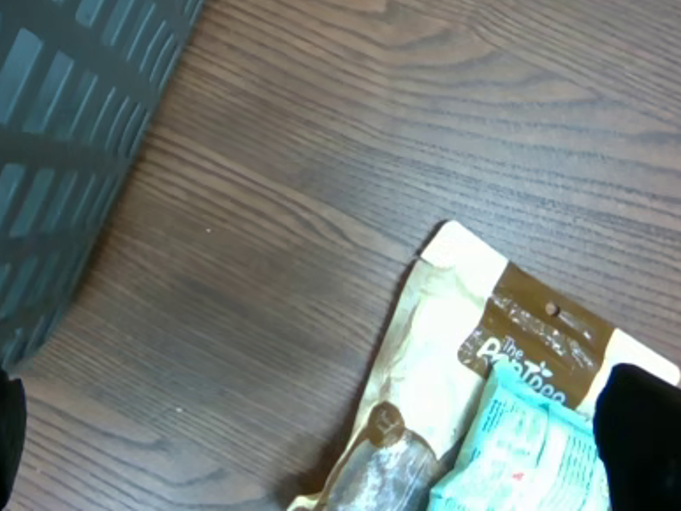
Looking at the image, how far left or right of the fingertips is the snack bag at (481, 318)? Report lengths in mm. Answer in JSON. Count left as positive.
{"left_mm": -104}

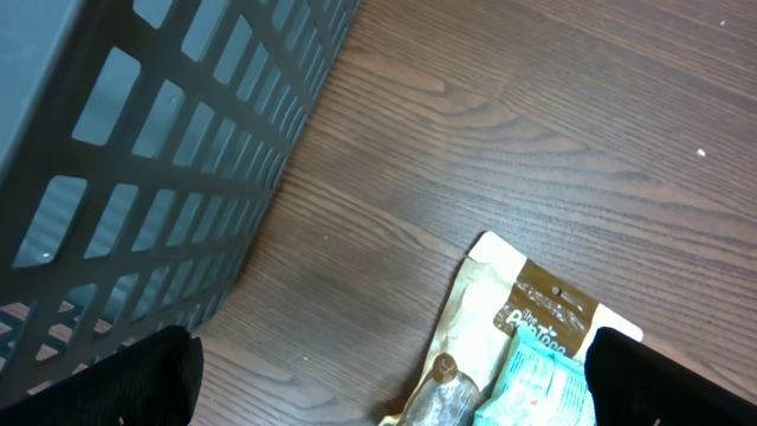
Looking at the image, how far left or right of the fingertips is the snack bag at (509, 296)? Report lengths in mm. Answer in JSON. Positive means left.
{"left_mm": -104}

